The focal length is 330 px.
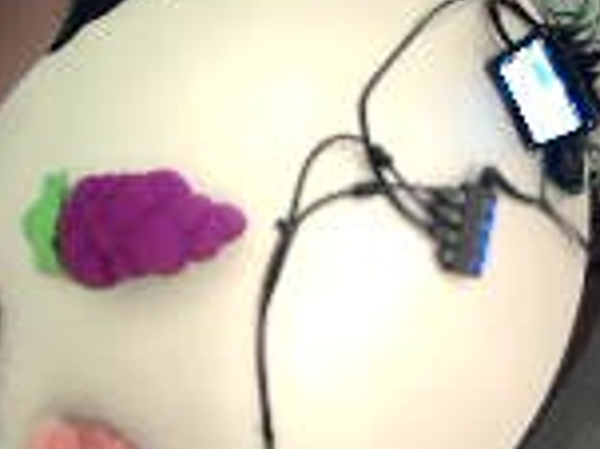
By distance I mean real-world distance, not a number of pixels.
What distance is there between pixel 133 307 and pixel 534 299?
372 mm

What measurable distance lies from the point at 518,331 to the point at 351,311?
18.6 centimetres

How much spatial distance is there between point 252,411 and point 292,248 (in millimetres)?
127

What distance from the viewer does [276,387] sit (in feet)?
0.731

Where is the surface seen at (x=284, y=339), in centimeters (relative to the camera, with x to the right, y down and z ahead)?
(-1.3, 8.4, 23.0)

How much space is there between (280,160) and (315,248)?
0.072 m

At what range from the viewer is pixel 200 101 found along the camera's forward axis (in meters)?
0.244

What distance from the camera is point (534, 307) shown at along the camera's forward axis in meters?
0.275

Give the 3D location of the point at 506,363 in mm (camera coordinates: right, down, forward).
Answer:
(201, 140, 258)

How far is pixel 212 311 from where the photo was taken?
0.223m

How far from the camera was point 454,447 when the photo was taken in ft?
0.771

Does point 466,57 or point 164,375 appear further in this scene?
point 466,57

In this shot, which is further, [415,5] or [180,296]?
[415,5]

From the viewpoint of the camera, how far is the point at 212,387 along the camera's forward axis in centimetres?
21.4

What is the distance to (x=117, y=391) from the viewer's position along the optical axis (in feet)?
0.658

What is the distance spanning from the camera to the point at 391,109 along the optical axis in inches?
10.83

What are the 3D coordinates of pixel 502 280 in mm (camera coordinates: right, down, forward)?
(195, 54, 271)

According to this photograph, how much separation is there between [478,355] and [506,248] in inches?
4.34

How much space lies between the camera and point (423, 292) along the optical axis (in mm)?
255

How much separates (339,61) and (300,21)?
5.7 cm
